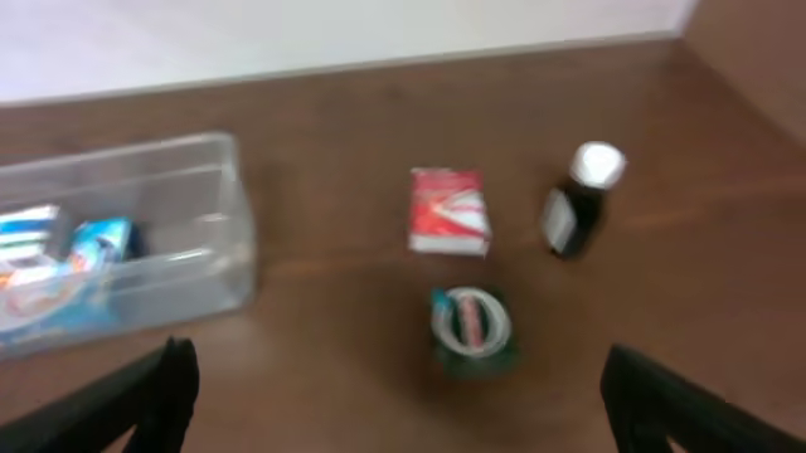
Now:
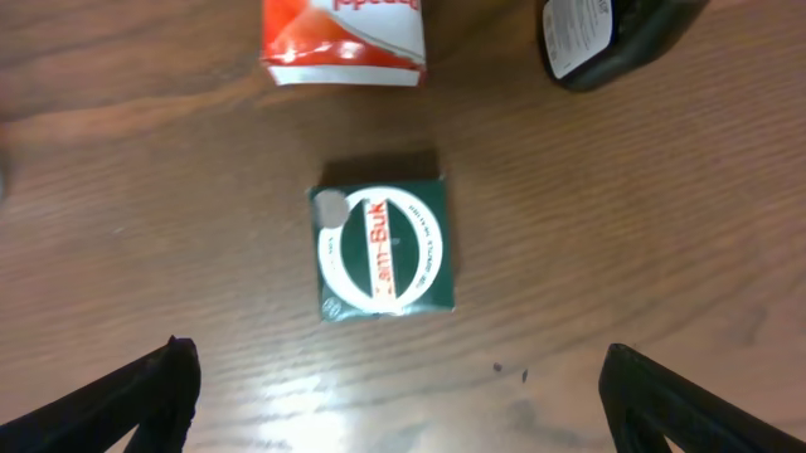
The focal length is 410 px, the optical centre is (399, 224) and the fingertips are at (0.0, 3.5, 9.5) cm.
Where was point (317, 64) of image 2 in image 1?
[436, 234]
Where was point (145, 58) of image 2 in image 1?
[343, 240]
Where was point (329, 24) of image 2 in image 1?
[441, 218]
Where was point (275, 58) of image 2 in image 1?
[415, 231]
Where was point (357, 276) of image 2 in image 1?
[456, 332]
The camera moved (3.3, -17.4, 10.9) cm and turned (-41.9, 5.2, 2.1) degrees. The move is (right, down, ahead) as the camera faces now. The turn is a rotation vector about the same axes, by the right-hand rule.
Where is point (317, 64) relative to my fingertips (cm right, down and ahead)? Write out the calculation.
Match in image 1: (436, 234)
Lens distortion: small
Without the rotation = (436, 234) rotated by (41.9, -5.2, -2.1) degrees = (396, -127)
Parallax in y = -127 - 64 = -191 px
Pixels from centre = -127 - 224 = -351 px
Depth = (focal length * move down - pixels from centre * move ahead) / parallax = (410 * (-17.4) - (-351) * 10.9) / (-191) = (-7134 - (-3825.9)) / (-191) = -3308.1 / (-191) = 17.3 cm
Right of the camera = (x - centre x) * depth / focal length = (317 - 399) * 17.3 / 410 = -3.5 cm
Down from the camera = (y - centre y) * depth / focal length = (64 - 224) * 17.3 / 410 = -6.8 cm
From the fingertips = (right, down, depth) - fingertips = (-3.5, -6.8, 17.3) - (0.0, 3.5, 9.5) = (-3.5, -10.3, 7.8) cm
Is that point where the fingertips would close? no
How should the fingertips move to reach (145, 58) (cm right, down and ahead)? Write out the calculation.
Match in image 1: (343, 240)
Lens distortion: small
Without the rotation = (343, 240) rotated by (41.9, -5.2, -2.1) degrees = (274, -116)
Parallax in y = -116 - 58 = -174 px
Pixels from centre = -116 - 224 = -340 px
Depth = (focal length * move down - pixels from centre * move ahead) / parallax = (410 * (-17.4) - (-340) * 10.9) / (-174) = (-7134 - (-3706)) / (-174) = -3428 / (-174) = 19.7 cm
Right of the camera ~ -12.4 cm
Down from the camera ~ -8.1 cm
From the fingertips = (right, down, depth) - fingertips = (-12.4, -8.1, 19.7) - (0.0, 3.5, 9.5) = (-12.4, -11.6, 10.2) cm
Is that point where the fingertips would close? no
